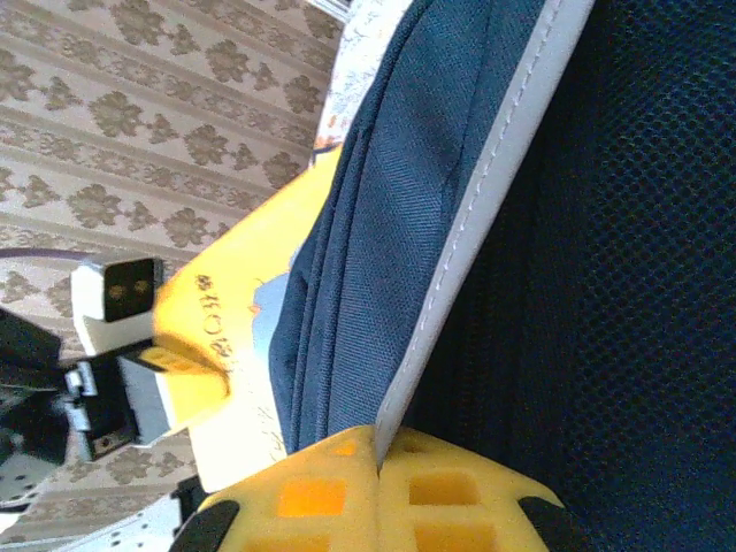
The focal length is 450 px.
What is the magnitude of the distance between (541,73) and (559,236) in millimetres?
52

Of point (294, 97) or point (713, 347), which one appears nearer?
point (713, 347)

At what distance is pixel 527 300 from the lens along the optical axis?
0.11m

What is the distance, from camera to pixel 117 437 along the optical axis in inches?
11.33

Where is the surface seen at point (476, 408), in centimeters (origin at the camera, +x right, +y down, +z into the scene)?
(2.4, 3.1, 10.3)

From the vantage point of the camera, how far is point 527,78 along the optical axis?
6.5 centimetres

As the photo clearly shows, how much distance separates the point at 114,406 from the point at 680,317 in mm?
310

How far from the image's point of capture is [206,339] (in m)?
0.28

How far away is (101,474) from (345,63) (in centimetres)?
78.6

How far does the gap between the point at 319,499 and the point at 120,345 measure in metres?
0.28

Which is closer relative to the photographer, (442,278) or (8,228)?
(442,278)

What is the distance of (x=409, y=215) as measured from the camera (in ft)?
0.34

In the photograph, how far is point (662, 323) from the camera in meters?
0.09

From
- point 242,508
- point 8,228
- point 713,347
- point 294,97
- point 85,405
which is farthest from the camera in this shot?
point 294,97

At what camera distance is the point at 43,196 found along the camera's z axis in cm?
64.0

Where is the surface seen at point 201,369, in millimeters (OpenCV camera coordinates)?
(-104, 58, 275)

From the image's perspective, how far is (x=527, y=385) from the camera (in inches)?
4.14

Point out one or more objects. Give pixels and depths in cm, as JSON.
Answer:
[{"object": "fabric", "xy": [483, 219], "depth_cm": 7.0}]
